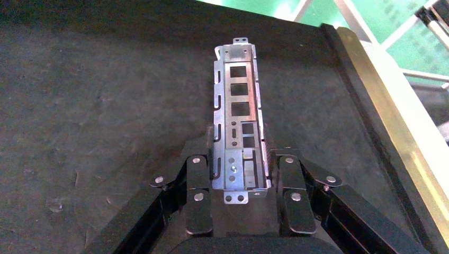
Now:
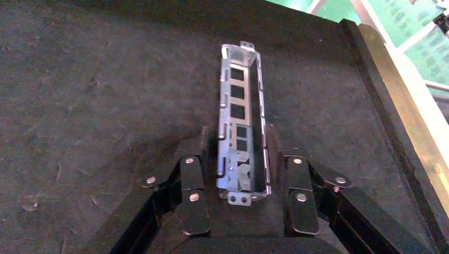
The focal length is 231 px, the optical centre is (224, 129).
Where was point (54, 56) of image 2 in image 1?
[64, 79]
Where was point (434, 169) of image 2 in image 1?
[409, 156]
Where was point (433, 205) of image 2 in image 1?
[408, 188]
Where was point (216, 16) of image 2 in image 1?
[204, 31]
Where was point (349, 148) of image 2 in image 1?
[331, 142]
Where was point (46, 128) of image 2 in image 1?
[63, 142]
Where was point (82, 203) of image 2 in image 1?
[99, 204]
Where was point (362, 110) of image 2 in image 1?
[342, 107]
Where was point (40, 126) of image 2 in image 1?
[58, 140]
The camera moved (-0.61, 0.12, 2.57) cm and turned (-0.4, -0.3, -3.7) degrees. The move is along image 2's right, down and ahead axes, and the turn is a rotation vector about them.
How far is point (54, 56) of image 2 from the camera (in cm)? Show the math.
Same point in image 1: (64, 79)
Lens distortion: small
Without the rotation = (64, 79) rotated by (0.4, 0.3, 3.7) degrees = (69, 67)
Shift in x = 69 - 54 = 15 px
Pixels from centre = 69 - 224 = -155 px
Depth = (focal length * move right - pixels from centre * move ahead) / shift = (231 * (-0.61) - (-155) * 2.57) / 15 = (-140.91 - (-398.35)) / 15 = 257.44 / 15 = 17.2 cm
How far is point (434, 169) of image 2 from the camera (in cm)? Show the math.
Same point in image 1: (409, 156)
Lens distortion: small
Without the rotation = (409, 156) rotated by (0.4, 0.3, 3.7) degrees = (409, 166)
Shift in x = 409 - 434 = -25 px
Pixels from centre = 409 - 224 = 185 px
Depth = (focal length * move right - pixels from centre * move ahead) / shift = (231 * (-0.61) - 185 * 2.57) / (-25) = (-140.91 - 475.45) / (-25) = -616.36 / (-25) = 24.7 cm
